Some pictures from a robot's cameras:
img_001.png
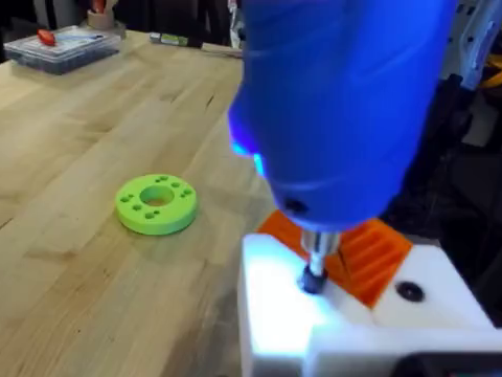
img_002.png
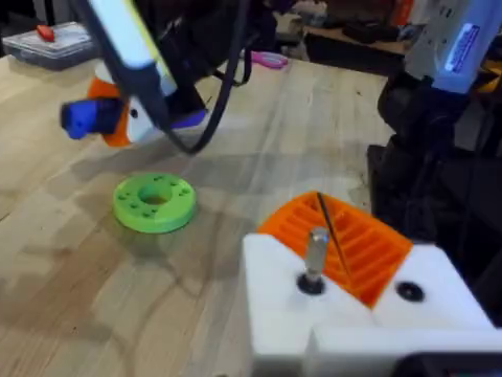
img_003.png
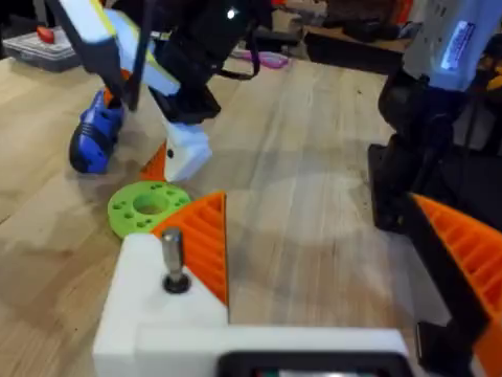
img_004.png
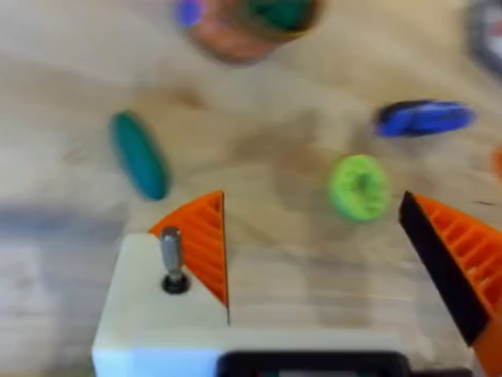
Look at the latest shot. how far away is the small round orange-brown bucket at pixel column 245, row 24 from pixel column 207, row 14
4.5cm.
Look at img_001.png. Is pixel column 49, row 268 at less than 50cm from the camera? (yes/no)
Yes.
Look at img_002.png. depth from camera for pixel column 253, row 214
43.8cm.
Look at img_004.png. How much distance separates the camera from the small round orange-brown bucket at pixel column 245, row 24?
35.9cm.
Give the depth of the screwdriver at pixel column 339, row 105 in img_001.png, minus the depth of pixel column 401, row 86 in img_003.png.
-33.8cm.
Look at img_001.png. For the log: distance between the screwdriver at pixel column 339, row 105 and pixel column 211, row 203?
36.8cm.
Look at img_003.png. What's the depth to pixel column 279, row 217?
44.0cm.
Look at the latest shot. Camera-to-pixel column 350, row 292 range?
50.9cm.
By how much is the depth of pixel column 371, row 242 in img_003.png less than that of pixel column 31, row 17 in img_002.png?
202.2cm.
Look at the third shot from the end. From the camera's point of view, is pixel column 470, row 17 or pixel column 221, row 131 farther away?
Pixel column 221, row 131.
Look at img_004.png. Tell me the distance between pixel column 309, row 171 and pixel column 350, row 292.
16.9cm.
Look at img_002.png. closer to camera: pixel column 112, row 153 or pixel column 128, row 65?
Pixel column 128, row 65.
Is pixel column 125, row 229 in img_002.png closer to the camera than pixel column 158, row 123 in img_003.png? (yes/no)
Yes.
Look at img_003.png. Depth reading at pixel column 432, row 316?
35.8cm.
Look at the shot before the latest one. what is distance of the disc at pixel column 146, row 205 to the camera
41.6cm.
